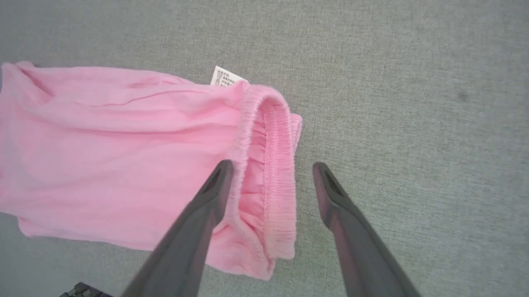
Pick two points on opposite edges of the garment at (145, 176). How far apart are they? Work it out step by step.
Actual size ~ 14.0 cm
Edge pixels: (138, 248), (157, 72)
Size in the image = sqrt((157 - 138)**2 + (248 - 72)**2) = 177 px
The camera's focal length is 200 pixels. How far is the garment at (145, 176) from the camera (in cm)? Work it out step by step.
Depth = focal length * actual size / size in the image = 200 * 14.0 / 177 = 15.8 cm
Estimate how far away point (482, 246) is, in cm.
11.7
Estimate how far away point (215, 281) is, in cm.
15.1
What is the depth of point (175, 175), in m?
0.145
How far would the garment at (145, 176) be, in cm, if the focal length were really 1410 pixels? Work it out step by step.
Depth = focal length * actual size / size in the image = 1410 * 14.0 / 177 = 111.5 cm
